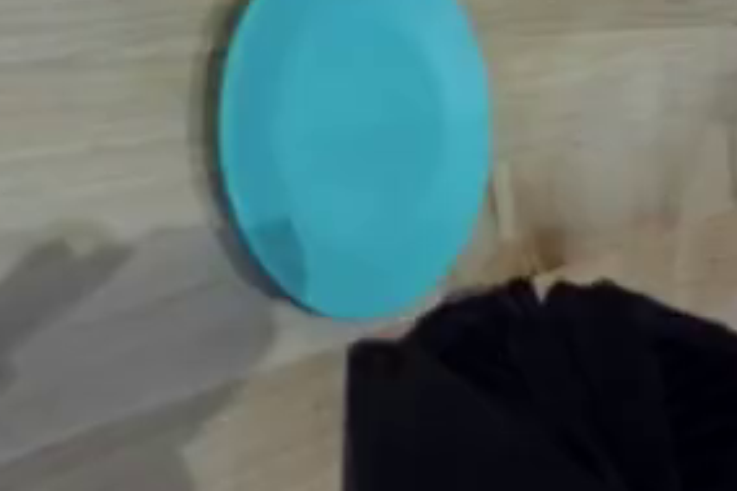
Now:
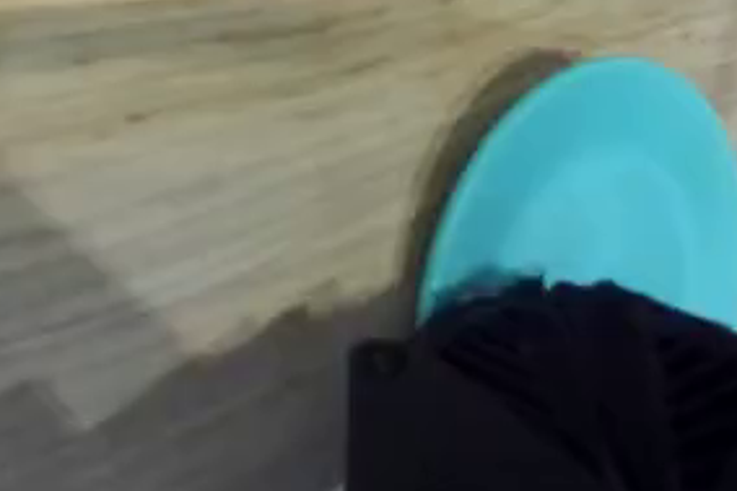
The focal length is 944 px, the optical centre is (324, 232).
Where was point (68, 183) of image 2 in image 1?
out of view
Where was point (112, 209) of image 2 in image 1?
out of view
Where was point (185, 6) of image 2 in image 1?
out of view
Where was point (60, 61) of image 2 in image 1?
out of view
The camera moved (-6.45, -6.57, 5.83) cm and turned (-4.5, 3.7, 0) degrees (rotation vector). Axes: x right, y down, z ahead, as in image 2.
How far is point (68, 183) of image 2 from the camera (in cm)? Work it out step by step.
Same point in image 1: out of view, so can't triangulate
Depth by eye ≈ 13.2 cm
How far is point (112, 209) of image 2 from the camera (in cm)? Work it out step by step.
Same point in image 1: out of view, so can't triangulate
Depth by eye ≈ 13.8 cm
